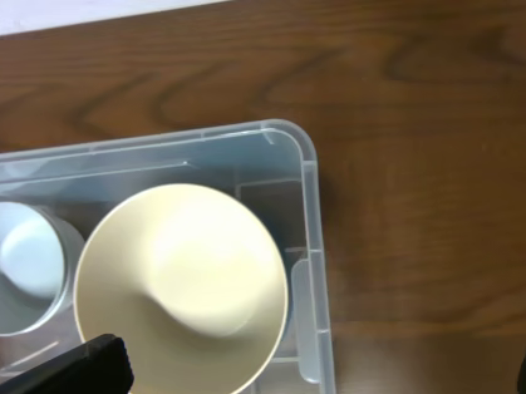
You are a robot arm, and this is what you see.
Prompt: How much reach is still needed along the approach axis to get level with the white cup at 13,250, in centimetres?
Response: 28.5

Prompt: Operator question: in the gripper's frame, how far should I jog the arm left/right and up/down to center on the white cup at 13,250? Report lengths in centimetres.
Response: 30.9 to the left / 12.2 down

